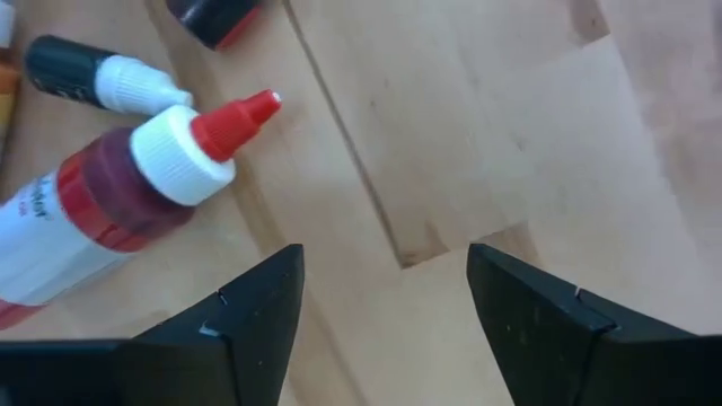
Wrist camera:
[request] If the white cap at (137,89) were pushed a little toward the left edge of the frame, would it get farther from the centre?
A) no B) yes
[reply] B
[request] On a centred gripper, which side is a bumper pad against the red bottle at (124,192) least needed, right or left?
A) left B) right
[reply] B
